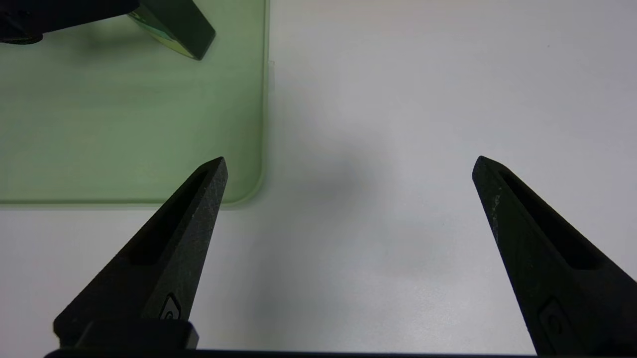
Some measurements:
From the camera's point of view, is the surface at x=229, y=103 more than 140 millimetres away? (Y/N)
Y.
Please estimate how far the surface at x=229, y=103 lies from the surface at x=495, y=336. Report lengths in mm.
~305 millimetres.
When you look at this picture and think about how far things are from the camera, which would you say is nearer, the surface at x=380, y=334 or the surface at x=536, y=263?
The surface at x=536, y=263.
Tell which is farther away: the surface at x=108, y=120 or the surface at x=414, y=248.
The surface at x=108, y=120.
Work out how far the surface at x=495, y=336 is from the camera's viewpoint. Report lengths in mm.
~257 millimetres.
